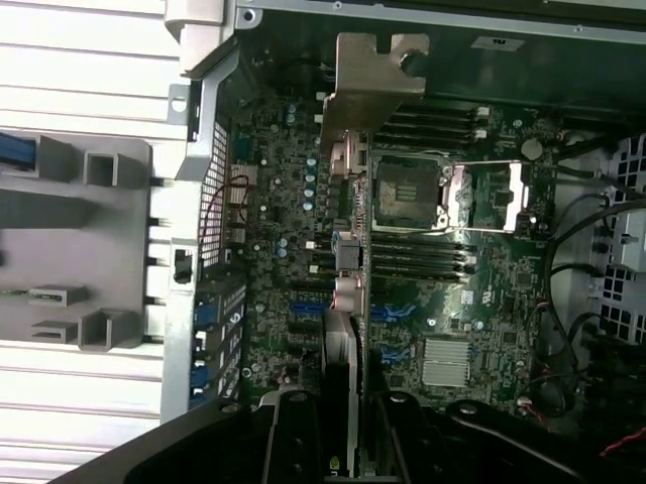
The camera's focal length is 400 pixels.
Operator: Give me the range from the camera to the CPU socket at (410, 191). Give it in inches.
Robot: Looks like 15 in.
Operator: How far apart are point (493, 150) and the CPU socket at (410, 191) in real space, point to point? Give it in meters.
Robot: Roughly 0.09 m.
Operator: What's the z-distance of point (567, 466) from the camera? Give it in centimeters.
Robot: It's roughly 8 cm from the lens.
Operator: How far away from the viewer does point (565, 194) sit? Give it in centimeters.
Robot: Depth: 38 cm.
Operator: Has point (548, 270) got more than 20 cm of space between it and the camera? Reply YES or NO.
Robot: YES
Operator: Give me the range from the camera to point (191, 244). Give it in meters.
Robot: 0.23 m or so.
